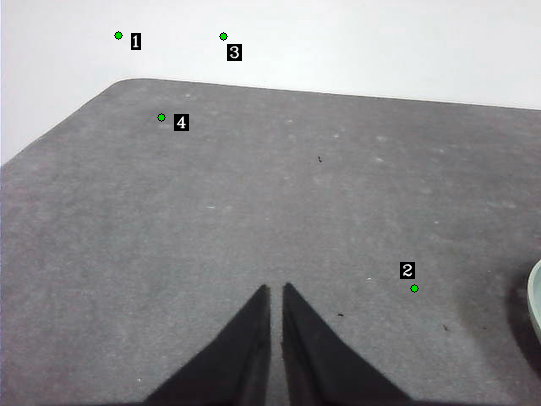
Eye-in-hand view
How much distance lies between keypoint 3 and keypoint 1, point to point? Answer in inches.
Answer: 7.0
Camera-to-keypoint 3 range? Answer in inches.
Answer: 25.7
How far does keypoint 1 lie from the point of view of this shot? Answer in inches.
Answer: 25.7
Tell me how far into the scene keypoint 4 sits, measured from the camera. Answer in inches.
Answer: 21.6
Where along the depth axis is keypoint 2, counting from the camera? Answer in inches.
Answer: 11.7
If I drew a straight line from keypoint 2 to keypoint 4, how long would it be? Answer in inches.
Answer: 16.3
